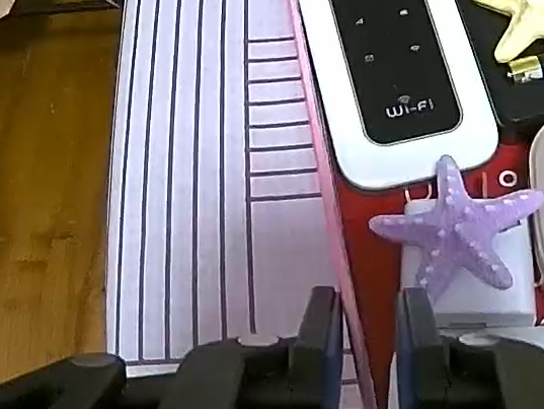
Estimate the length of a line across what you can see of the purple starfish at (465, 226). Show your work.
Physical span ~ 3.9 cm
Edges: (435, 192), (514, 280)
Apparent span = sqrt((514 - 435)**2 + (280 - 192)**2) = 118 px
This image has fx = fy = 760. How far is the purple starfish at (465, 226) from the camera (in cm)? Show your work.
Distance from the camera = focal length * physical span / apparent span = 760 * 3.9 / 118 = 25.1 cm
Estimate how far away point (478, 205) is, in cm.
23.6
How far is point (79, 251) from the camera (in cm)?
100.8
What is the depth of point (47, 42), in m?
1.21
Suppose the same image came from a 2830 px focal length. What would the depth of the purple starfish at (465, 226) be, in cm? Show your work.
Distance from the camera = focal length * physical span / apparent span = 2830 * 3.9 / 118 = 93.5 cm
